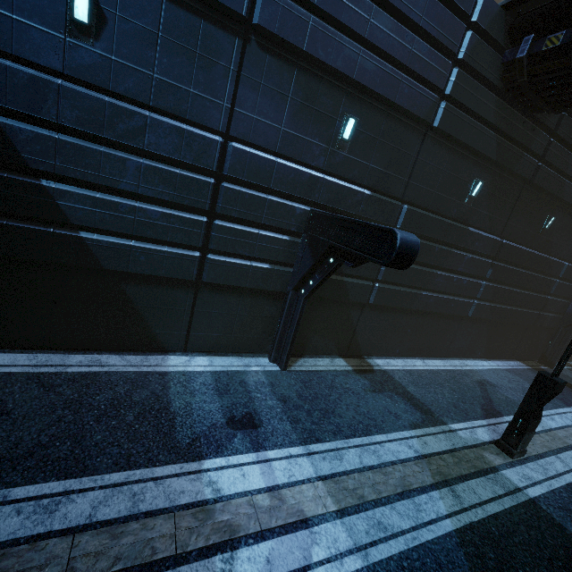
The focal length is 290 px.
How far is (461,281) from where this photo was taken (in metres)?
12.0

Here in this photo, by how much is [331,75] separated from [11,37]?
6546 mm

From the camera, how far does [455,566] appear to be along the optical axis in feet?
15.5

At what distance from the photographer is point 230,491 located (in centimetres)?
495

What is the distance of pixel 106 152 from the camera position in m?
5.98

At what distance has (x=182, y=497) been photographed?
4.63 metres

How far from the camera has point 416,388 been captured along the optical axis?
10.2 meters

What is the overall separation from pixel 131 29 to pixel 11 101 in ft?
8.61

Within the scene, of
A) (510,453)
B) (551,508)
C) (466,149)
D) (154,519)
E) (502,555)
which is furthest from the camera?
(466,149)

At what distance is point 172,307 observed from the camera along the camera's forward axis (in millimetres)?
7859

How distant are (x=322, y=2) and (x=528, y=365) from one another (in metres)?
19.7

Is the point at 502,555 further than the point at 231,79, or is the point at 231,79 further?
the point at 231,79

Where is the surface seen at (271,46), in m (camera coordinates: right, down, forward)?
(-0.34, -5.57, 6.64)

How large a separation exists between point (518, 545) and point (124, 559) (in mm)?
6816

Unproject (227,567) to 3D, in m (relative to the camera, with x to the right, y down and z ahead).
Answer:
(-0.80, 3.85, 3.92)

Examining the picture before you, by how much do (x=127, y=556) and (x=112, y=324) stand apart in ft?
16.6

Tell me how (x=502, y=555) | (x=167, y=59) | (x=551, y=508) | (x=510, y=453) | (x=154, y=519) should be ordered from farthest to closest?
(x=510, y=453)
(x=551, y=508)
(x=167, y=59)
(x=502, y=555)
(x=154, y=519)

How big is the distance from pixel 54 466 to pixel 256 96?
8.32m

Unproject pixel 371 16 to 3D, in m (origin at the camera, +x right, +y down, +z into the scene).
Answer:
(2.11, -6.65, 7.06)

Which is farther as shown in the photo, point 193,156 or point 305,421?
point 305,421

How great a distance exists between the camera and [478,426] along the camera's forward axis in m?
8.89

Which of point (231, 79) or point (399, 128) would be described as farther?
point (399, 128)

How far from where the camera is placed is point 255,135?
7.16m
